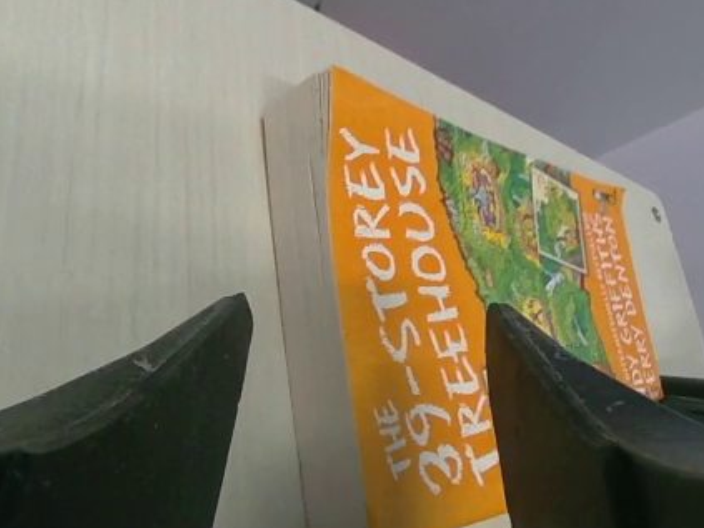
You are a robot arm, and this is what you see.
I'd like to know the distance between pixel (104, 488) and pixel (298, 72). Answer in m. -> approx. 0.178 m
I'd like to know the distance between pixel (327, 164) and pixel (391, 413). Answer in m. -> approx. 0.070 m
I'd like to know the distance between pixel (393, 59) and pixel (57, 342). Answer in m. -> approx. 0.187 m
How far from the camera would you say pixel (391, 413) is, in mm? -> approx. 172 mm
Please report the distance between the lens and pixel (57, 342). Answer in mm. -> approx. 145 mm
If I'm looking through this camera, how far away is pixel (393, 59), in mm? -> approx. 276 mm
